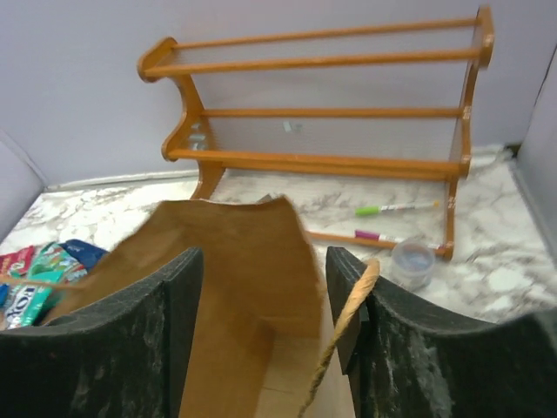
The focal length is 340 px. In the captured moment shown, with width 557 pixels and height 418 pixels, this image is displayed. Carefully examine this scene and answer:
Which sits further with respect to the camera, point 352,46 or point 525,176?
point 525,176

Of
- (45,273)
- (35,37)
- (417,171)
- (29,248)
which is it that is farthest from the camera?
(29,248)

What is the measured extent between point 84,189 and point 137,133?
24.1 cm

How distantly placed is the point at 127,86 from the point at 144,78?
173 mm

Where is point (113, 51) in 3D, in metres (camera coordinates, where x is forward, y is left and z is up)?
(0.631, 0.310, 0.295)

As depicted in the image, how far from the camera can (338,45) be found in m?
0.50

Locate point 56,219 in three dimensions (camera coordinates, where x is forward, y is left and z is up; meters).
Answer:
(0.812, 0.536, -0.022)

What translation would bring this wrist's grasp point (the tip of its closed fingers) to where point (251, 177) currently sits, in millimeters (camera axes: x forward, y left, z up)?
(613, 56, 92)

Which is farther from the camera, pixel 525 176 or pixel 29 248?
pixel 29 248

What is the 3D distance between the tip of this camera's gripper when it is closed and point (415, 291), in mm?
429

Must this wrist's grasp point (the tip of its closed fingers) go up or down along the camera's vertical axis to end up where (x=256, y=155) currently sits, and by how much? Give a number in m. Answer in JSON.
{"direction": "up", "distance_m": 0.107}

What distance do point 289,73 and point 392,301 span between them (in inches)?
23.63

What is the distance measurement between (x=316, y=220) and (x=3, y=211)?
773 mm

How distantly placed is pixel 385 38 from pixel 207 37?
30.0 cm

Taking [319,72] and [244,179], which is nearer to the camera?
[319,72]

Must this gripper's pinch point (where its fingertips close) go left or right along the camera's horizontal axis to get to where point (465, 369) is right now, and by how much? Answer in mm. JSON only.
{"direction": "right", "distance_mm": 33}

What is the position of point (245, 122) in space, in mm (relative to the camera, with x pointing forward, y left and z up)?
(653, 65, 168)

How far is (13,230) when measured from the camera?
822mm

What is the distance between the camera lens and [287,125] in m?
0.59

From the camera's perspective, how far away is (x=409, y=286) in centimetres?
50.1

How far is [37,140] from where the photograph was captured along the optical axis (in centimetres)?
82.7

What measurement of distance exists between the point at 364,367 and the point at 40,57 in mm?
823

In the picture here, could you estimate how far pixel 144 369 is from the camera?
8.1 cm

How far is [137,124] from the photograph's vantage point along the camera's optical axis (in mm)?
750

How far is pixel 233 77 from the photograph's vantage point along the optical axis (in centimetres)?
64.2

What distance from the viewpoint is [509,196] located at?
0.59 meters

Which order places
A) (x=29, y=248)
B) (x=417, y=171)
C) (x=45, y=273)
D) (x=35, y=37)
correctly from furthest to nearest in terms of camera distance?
(x=29, y=248) > (x=35, y=37) > (x=45, y=273) > (x=417, y=171)
